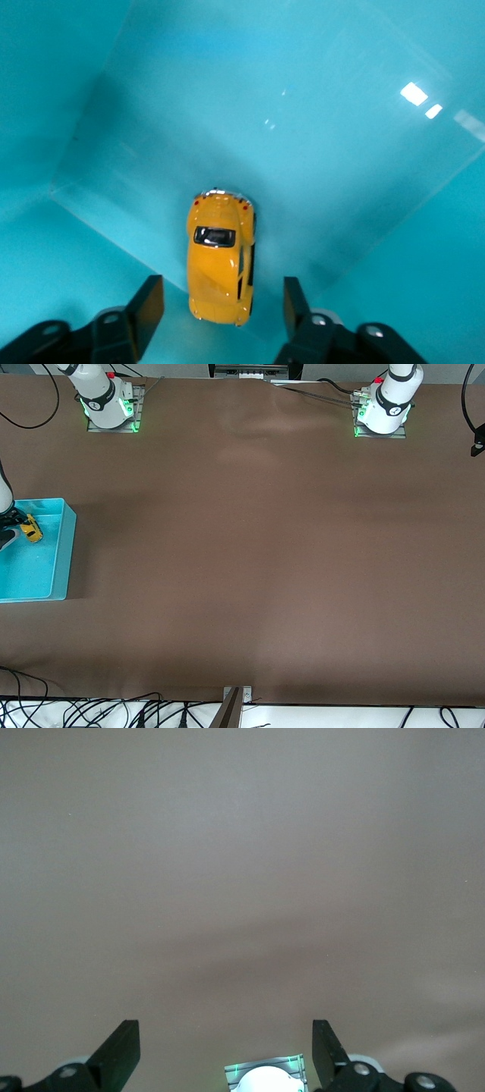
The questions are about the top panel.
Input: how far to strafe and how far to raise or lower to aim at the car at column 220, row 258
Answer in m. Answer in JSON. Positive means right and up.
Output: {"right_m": -0.004, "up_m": 0.006}
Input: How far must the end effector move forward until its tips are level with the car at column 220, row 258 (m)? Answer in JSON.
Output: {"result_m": 0.031}
